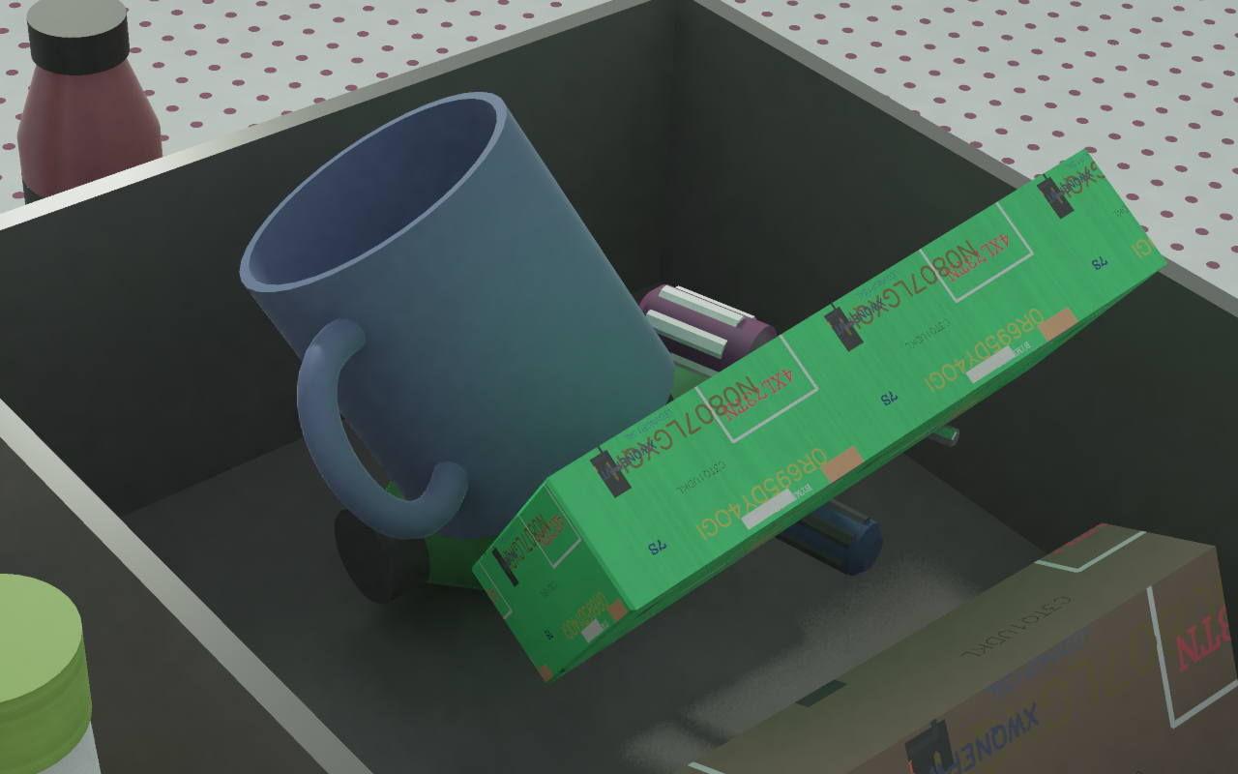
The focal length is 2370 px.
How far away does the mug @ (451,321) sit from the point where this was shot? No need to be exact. 0.60 m, roughly.
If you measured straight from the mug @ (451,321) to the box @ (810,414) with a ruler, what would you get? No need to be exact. Best guess: 0.10 m.
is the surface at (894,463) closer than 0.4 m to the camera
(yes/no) no
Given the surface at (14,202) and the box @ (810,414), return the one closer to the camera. The box @ (810,414) is nearer the lens.
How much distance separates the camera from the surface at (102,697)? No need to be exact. Depth: 0.60 m.
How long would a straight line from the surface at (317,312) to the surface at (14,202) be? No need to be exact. Estimated: 1.90 m.
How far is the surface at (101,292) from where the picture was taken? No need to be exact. Maybe 0.69 m.
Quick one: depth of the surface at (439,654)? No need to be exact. I'd say 0.70 m.
